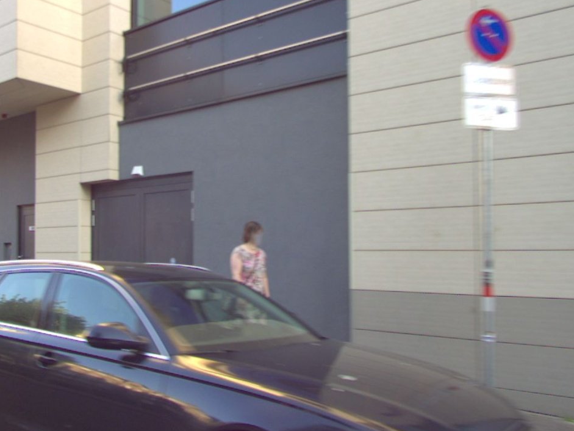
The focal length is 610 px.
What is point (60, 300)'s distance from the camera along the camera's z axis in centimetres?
544

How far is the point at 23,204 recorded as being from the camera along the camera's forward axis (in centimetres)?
1076

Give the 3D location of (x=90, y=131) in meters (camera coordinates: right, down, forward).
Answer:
(-3.15, -1.32, 9.44)

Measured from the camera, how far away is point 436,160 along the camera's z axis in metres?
6.53

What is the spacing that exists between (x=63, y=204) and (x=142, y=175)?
5.67 feet

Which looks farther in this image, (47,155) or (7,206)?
(7,206)

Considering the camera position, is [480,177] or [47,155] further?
[47,155]

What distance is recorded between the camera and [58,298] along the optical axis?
469 centimetres

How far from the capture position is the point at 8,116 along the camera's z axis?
1082 centimetres

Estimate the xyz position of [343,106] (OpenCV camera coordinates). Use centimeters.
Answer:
(61, -123, 732)

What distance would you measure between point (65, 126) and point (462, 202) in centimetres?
651

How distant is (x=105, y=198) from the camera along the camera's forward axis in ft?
31.2

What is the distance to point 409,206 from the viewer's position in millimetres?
6689

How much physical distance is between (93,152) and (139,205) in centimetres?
119

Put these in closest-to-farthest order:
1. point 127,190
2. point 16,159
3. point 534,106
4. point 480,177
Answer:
1. point 534,106
2. point 480,177
3. point 127,190
4. point 16,159

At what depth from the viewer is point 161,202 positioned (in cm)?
891

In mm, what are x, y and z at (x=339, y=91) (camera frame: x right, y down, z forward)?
(579, -1399, 7374)

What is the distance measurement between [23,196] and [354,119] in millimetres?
6747

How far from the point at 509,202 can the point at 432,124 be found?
1059 millimetres

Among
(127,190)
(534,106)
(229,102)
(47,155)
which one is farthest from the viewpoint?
(47,155)

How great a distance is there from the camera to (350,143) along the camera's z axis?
726 centimetres

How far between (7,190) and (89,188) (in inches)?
97.9

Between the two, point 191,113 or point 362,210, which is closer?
point 362,210
